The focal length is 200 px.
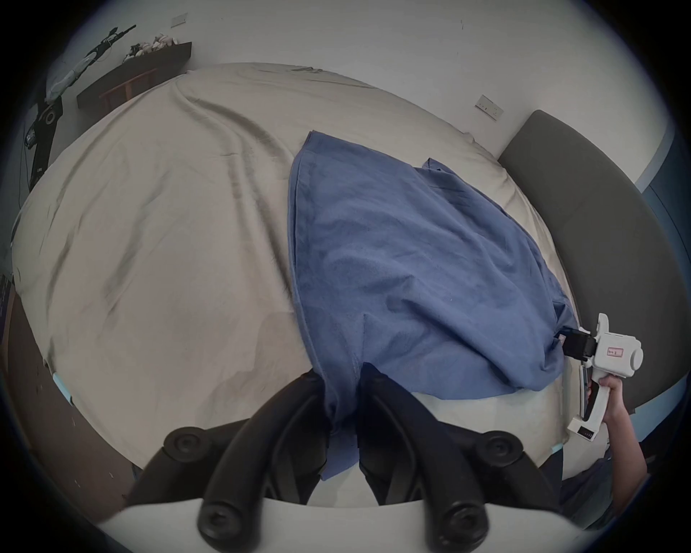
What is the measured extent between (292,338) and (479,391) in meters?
0.201

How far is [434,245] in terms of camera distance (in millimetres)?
224

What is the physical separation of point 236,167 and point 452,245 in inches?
11.34

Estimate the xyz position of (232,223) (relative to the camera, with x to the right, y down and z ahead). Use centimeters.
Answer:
(-11.1, -5.2, 17.7)

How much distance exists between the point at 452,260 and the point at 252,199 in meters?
0.238

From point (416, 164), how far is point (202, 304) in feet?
1.371

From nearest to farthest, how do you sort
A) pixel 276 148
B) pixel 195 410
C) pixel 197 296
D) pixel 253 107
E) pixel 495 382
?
pixel 195 410 → pixel 197 296 → pixel 495 382 → pixel 276 148 → pixel 253 107

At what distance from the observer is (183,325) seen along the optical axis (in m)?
0.125

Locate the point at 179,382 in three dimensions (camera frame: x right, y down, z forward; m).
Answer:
(-0.123, 0.078, 0.105)

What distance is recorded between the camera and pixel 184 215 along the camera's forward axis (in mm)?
164

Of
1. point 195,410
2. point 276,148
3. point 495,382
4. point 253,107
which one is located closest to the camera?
point 195,410

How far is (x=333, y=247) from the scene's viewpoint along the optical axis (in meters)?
0.180

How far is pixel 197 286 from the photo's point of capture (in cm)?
14.2

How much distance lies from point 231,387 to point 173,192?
0.728 ft

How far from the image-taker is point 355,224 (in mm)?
198

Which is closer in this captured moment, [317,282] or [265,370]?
[265,370]

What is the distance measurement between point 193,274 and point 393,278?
17.5 cm

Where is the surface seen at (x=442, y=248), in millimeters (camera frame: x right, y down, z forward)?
(116, -34, 226)

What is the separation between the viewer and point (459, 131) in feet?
2.853

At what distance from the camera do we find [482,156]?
72.7cm

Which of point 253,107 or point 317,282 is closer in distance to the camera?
point 317,282

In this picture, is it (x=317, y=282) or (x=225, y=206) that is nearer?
(x=317, y=282)

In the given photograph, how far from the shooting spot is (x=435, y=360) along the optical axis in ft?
0.535
